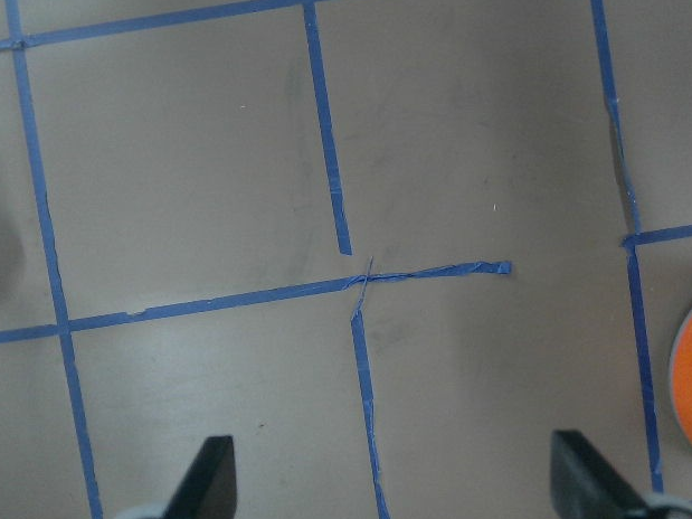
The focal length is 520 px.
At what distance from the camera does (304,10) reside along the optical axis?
0.422 meters

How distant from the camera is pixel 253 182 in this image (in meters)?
0.429

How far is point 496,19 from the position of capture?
422 mm

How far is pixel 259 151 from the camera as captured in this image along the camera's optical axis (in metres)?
0.427

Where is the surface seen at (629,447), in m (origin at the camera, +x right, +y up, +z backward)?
(0.241, -0.160, -0.438)

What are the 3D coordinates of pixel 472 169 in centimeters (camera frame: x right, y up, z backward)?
(10.4, 7.4, -42.8)

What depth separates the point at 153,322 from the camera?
0.434 metres

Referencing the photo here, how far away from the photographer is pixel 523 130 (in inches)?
16.77

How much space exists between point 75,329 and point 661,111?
0.519 m

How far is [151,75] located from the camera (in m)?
0.425

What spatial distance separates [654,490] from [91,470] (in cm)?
48.0

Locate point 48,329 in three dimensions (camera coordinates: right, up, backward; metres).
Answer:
(-0.248, -0.058, -0.434)

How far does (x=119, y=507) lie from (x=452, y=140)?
417 millimetres

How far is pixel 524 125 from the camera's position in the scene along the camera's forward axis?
426 millimetres

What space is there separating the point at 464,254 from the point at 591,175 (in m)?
0.124

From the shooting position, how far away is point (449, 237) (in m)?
0.430

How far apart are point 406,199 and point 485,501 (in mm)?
265

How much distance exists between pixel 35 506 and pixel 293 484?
0.724ft
